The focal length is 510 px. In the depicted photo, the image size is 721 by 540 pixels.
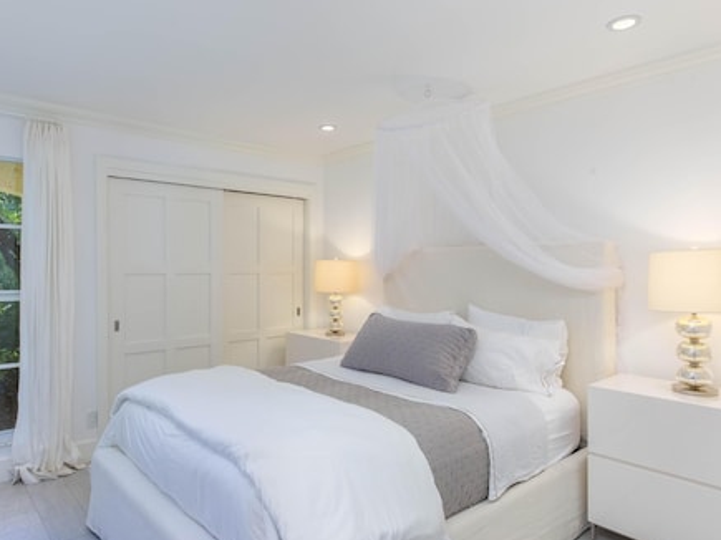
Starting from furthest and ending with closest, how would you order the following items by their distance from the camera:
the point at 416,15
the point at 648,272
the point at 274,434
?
the point at 648,272
the point at 416,15
the point at 274,434

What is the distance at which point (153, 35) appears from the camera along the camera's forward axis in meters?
2.30

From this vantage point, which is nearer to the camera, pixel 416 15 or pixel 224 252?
pixel 416 15

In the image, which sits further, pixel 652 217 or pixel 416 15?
pixel 652 217

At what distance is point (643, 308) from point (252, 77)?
248 centimetres

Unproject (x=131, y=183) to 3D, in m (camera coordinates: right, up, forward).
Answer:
(-1.68, 0.63, 3.63)

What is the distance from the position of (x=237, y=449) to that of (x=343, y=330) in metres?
2.77

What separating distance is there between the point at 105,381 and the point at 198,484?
2057 millimetres

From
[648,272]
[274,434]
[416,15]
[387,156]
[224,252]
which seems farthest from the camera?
[224,252]

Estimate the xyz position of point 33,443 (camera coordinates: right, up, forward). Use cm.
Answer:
(-208, -110, 305)

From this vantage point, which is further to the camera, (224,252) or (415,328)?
(224,252)

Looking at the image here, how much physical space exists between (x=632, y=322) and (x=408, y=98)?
71.8 inches

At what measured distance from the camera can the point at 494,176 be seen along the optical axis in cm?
274

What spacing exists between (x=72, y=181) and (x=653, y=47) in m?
3.45

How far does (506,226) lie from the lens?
285 centimetres

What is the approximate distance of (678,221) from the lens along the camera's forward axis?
2737 mm

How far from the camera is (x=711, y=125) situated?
264 centimetres

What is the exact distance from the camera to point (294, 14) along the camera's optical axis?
2141 millimetres

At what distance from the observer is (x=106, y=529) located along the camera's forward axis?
2.27 m

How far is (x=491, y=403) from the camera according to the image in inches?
95.6

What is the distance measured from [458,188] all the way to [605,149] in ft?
2.95

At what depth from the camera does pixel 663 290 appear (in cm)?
241

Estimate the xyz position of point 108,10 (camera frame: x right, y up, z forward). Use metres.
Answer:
(-1.04, 1.07, 2.07)
